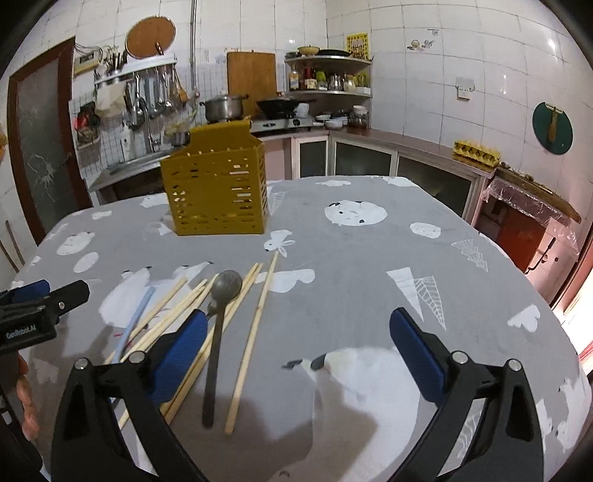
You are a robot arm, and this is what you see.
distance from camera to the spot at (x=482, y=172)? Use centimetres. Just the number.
77.2
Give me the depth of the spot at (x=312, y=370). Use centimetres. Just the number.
16.7
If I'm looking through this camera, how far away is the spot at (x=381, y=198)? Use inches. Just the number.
17.6
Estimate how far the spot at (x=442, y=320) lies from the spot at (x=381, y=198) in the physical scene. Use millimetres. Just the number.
308
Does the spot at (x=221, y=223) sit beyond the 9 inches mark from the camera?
yes
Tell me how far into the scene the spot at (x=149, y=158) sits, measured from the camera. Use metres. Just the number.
1.047
